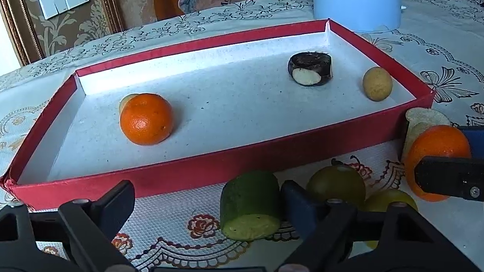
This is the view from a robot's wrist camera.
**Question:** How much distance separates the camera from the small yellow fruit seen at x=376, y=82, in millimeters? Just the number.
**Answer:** 221

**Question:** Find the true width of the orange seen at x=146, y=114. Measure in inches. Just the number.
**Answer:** 1.6

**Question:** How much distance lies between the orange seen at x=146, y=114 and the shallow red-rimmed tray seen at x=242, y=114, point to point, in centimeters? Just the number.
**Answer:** 8.2

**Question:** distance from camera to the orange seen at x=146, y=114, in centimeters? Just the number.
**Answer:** 22.2

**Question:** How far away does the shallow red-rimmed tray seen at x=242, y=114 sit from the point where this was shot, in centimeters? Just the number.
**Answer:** 25.2

